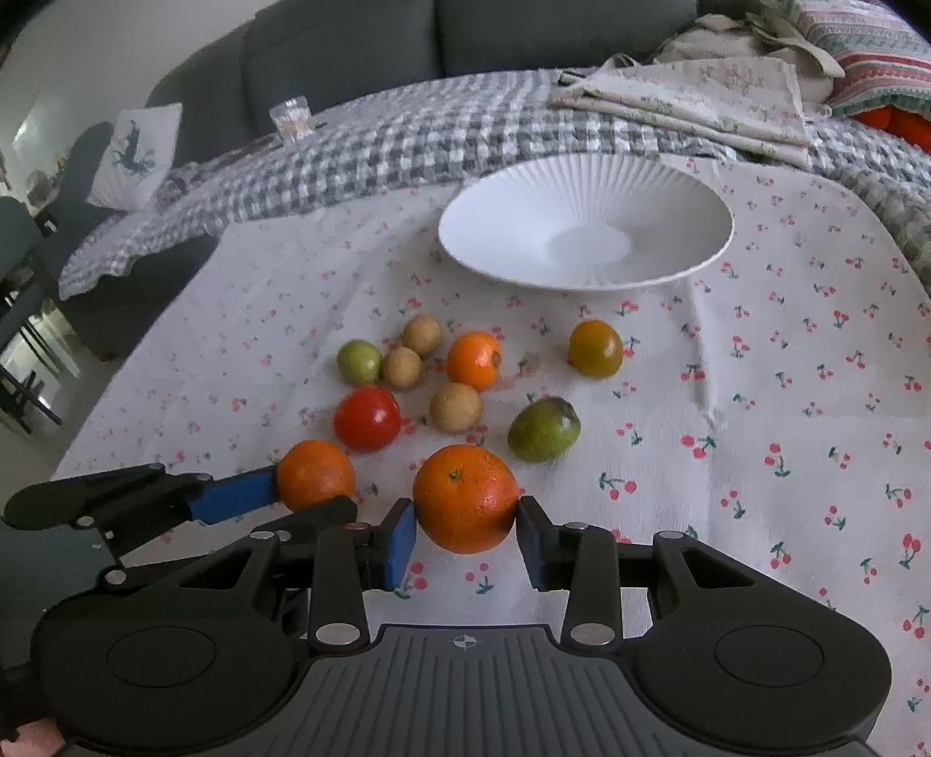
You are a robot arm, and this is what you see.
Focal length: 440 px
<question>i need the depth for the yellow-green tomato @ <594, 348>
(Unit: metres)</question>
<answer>about 0.215 metres</answer>
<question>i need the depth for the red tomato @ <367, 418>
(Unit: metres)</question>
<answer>about 0.218 metres</answer>
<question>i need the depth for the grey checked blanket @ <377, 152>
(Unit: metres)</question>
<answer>about 0.460 metres</answer>
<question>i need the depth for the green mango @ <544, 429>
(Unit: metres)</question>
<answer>about 0.185 metres</answer>
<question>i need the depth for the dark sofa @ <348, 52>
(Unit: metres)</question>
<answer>about 0.759 metres</answer>
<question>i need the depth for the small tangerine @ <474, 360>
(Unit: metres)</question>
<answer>about 0.224 metres</answer>
